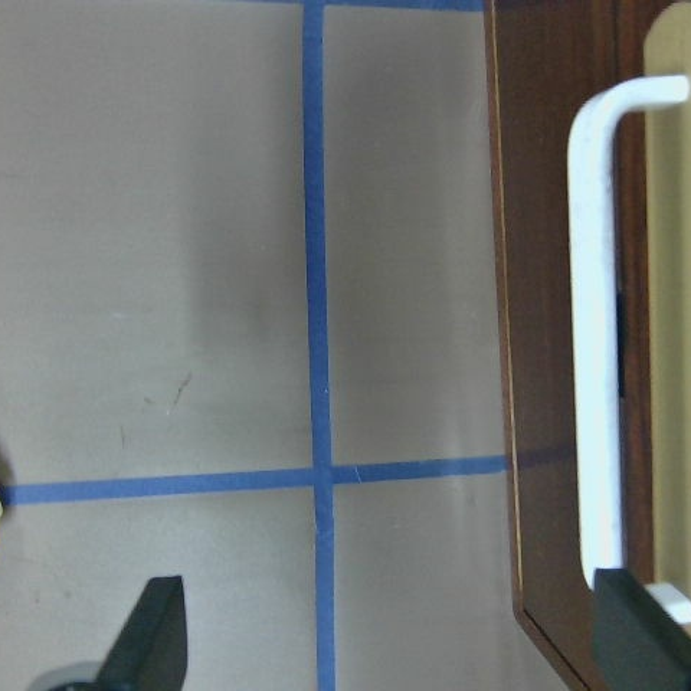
If you covered the right half of this photo with your hand, would most of the white bent-bar handle still be visible?
=> no
Compared with the left side of the image, does the right side show less or more of the white bent-bar handle?
=> more
